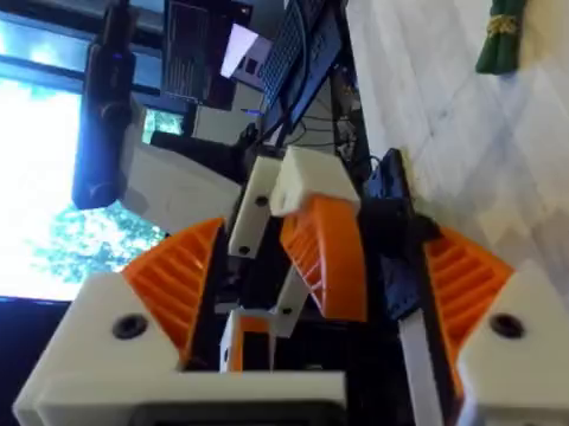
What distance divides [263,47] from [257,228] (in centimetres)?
166.7

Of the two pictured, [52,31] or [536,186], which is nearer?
[536,186]

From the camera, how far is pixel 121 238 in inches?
127.04

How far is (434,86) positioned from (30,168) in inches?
130.96

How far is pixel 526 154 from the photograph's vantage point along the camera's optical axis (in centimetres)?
32.0

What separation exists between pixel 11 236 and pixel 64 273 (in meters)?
0.419

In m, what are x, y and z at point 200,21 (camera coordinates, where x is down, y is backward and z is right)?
(-0.813, -1.847, -0.353)

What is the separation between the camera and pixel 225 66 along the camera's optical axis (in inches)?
76.87

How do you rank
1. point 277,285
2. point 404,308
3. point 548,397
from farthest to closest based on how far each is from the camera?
point 404,308, point 277,285, point 548,397

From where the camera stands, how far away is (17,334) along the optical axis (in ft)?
4.869

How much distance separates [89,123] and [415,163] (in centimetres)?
33.4

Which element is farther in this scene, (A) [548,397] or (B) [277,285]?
(B) [277,285]

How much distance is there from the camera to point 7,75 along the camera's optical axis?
122.75 inches

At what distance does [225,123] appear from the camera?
2.930 metres

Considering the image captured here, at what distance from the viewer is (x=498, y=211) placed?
340mm

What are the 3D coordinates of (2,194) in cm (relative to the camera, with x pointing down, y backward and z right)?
(-12.6, -304.4, -190.8)

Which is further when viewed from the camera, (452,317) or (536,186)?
(536,186)

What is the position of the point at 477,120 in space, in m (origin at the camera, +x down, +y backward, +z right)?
(-0.085, -0.385, 0.175)

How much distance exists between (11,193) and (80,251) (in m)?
0.596

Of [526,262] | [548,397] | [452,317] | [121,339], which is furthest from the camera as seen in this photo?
[526,262]

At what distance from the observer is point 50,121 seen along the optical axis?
3273 mm

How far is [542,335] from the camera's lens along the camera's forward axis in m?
0.088

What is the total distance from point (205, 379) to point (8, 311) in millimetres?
1747
